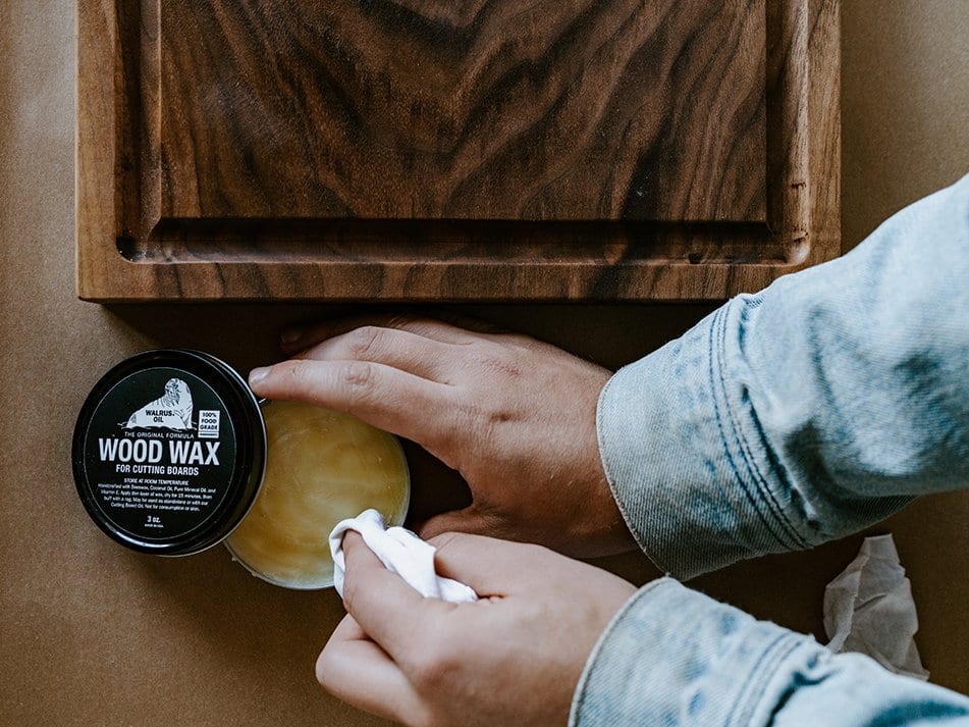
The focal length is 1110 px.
Operator: How long is the tin of wood wax at column 227, row 468 from one end to the other? Reply in plain English.
Robot: 12.9cm end to end.
Operator: width of the tin of wood wax at column 227, row 468? Reply in plain English.
Robot: Roughly 6.6cm.
Operator: What's the depth to the denim shirt cuff at column 689, row 456? Reply in plain English.
Robot: It's about 39.0cm away.
Operator: The folded white cloth at column 396, row 558 width? Reply in plain English.
Robot: Looks like 3.2cm.
Operator: To grasp the black tin lid, what opening width is needed? Reply in plain English.
Robot: About 7.1cm.
